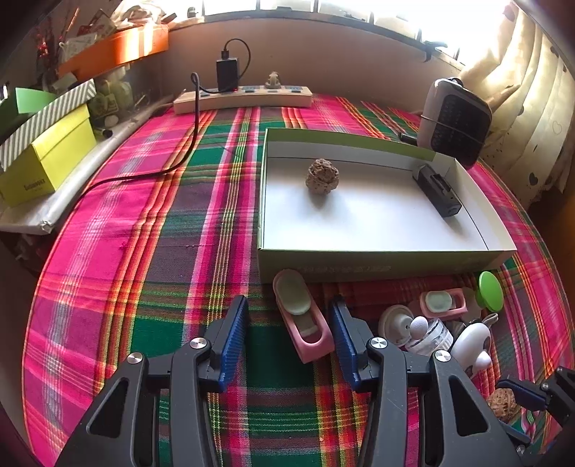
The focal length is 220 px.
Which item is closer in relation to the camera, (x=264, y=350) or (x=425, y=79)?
(x=264, y=350)

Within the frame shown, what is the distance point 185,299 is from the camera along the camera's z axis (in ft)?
0.411

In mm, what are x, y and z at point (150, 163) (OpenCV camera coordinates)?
(-159, -94, 210)

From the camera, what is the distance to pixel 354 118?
0.333 meters

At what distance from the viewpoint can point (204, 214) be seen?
6.64 inches

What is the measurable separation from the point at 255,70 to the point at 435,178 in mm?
478

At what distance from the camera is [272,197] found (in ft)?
0.592

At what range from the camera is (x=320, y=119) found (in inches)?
11.86

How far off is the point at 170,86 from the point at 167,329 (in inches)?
23.67

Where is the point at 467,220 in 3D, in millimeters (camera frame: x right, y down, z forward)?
(203, -27, 189)

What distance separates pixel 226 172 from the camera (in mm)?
203

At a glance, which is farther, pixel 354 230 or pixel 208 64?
pixel 208 64

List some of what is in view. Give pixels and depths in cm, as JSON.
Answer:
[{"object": "black charger", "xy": [227, 74], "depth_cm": 29.3}]

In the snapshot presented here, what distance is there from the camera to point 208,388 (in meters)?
0.062

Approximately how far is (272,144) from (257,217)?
0.286ft

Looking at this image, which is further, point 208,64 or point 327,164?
point 208,64

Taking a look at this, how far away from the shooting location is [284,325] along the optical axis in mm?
121

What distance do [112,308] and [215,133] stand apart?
24.1 centimetres
